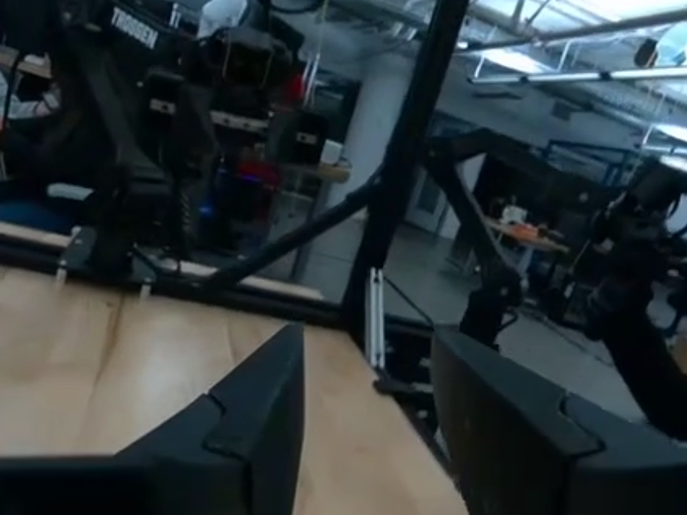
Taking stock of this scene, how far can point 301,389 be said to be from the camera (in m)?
0.09

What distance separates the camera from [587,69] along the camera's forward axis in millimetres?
5379

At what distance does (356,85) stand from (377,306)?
15.811 feet

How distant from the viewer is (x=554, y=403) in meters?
0.07

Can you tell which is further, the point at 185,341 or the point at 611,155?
the point at 611,155

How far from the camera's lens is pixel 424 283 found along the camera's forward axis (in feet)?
14.26

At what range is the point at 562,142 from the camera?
5545 millimetres

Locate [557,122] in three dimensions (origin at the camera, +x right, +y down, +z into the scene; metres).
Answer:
(2.219, -1.398, 5.561)

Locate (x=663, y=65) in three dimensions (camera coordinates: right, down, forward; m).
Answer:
(2.956, -1.772, 4.982)

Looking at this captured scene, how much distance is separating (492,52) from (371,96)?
1.38 meters

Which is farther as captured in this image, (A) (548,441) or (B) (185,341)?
(B) (185,341)

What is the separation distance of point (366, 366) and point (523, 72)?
5.54m

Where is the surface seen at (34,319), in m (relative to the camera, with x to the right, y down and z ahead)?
(-0.344, 0.069, 0.567)

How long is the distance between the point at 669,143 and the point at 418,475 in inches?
231.90

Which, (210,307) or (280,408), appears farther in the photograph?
(210,307)

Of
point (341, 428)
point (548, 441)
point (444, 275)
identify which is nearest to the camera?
point (548, 441)

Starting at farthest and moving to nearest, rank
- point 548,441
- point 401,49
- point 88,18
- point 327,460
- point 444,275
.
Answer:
point 401,49 → point 444,275 → point 88,18 → point 327,460 → point 548,441

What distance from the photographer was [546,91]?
5551 millimetres

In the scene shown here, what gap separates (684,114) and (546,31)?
1.56 m

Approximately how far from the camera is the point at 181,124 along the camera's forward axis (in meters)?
0.51

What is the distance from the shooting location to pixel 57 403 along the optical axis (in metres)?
0.41

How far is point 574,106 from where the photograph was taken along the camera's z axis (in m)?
5.53

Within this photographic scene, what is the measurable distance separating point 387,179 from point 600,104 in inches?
216.87
